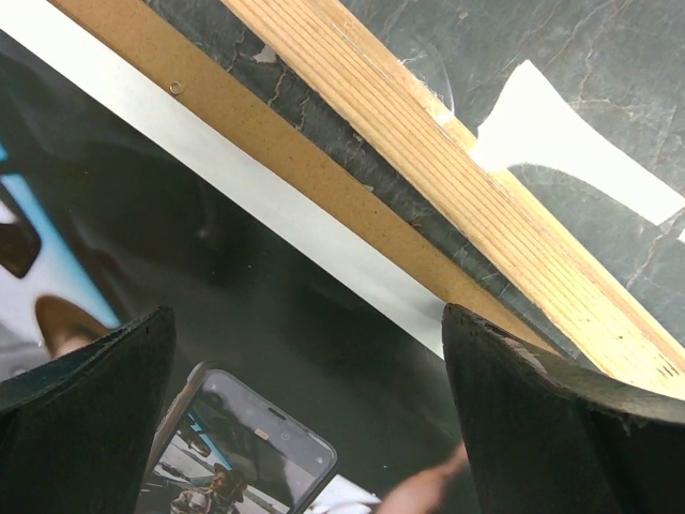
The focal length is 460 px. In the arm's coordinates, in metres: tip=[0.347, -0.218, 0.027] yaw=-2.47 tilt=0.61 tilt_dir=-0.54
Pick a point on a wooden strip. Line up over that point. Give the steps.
Wooden strip: pixel (316, 34)
Spot straight below the gripper: (314, 301)
Offset right in the picture ≈ 0.005 m
Offset up in the picture ≈ 0.082 m
Picture right, in the arm's axes = (cos(yaw), sin(yaw)) = (cos(-2.47), sin(-2.47)) = (-0.783, -0.622)
Picture up, in the arm's axes = (-sin(yaw), cos(yaw)) = (0.622, -0.783)
Move = offset right * picture right + offset up * picture up = 0.005 * (-0.783, -0.622) + 0.082 * (0.622, -0.783) = (0.047, -0.067) m
Target = tip + move = (0.347, -0.218) + (0.047, -0.067) = (0.394, -0.285) m
Distance to move = sqrt(0.047^2 + (-0.067)^2) = 0.082 m
Lined up before the move (within 0.02 m)? 0.082 >= 0.02, so no
